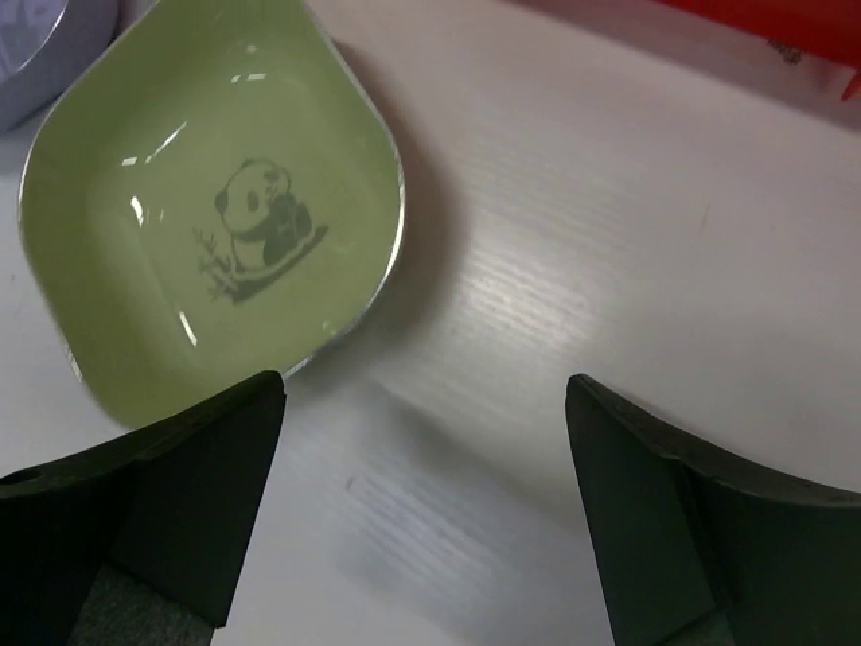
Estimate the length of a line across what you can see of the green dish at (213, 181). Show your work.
Real span ≈ 14.2 cm
Edge pixels: (49, 304), (365, 94)
Apparent span = √((365 − 49)² + (304 − 94)²) = 379 px
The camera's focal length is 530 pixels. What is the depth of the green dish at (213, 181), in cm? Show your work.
Distance = focal length × real span / apparent span = 530 × 14.2 / 379 = 19.9 cm
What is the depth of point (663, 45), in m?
0.17
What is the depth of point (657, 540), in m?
0.09
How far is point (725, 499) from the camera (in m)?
0.07
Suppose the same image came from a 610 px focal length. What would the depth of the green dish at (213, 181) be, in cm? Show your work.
Distance = focal length × real span / apparent span = 610 × 14.2 / 379 = 22.9 cm
